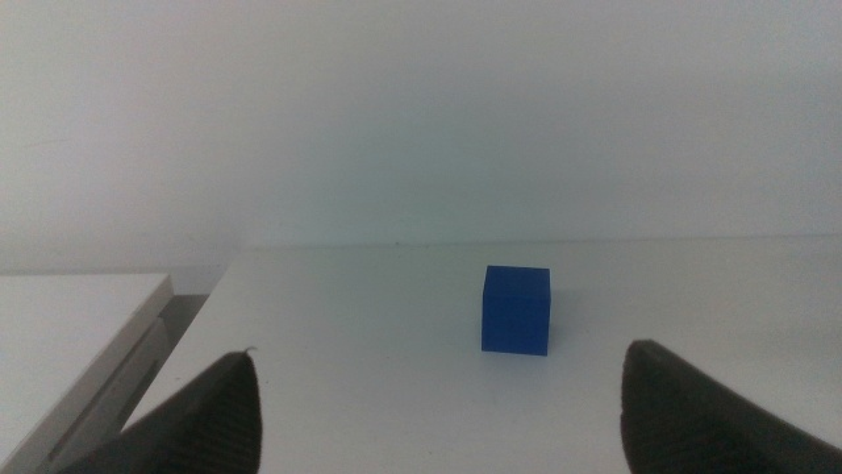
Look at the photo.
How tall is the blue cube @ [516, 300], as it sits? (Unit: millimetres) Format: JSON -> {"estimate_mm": 49}
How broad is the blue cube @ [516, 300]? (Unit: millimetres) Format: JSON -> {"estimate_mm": 49}
